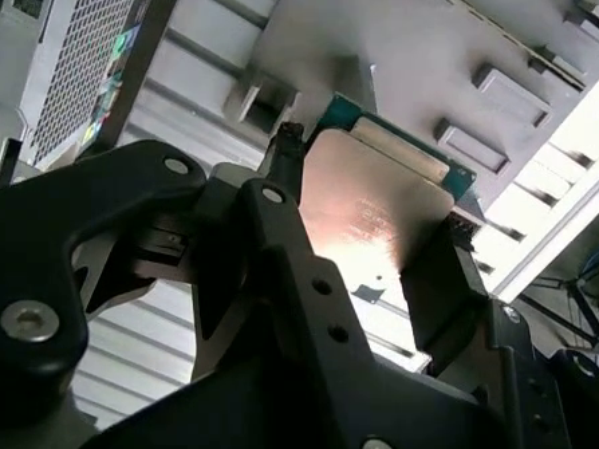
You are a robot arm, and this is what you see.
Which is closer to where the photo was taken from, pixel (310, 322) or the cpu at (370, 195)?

pixel (310, 322)

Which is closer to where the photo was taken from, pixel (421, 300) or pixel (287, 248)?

pixel (287, 248)

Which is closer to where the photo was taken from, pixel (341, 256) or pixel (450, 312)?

pixel (450, 312)

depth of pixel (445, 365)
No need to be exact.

12 centimetres

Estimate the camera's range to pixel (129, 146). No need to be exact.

11 centimetres

